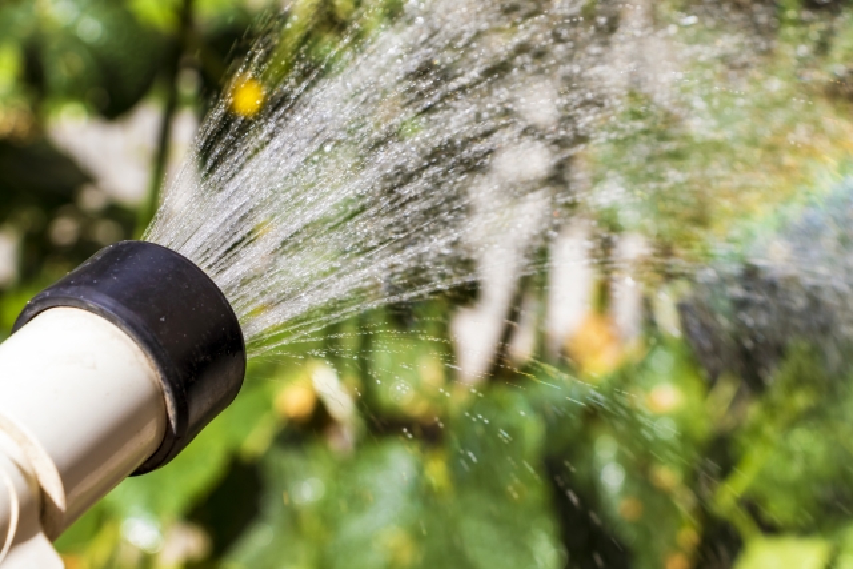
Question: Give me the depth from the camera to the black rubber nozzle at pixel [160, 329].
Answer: The distance from the camera to the black rubber nozzle at pixel [160, 329] is 0.305 m.

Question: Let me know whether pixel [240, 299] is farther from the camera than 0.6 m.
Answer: No.

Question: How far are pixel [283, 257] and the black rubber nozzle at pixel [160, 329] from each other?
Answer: Measured in 3D, the distance from pixel [283, 257] to the black rubber nozzle at pixel [160, 329] is 0.089 m.

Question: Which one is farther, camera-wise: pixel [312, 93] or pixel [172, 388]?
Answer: Given pixel [312, 93] and pixel [172, 388], the farther one from the lens is pixel [312, 93].

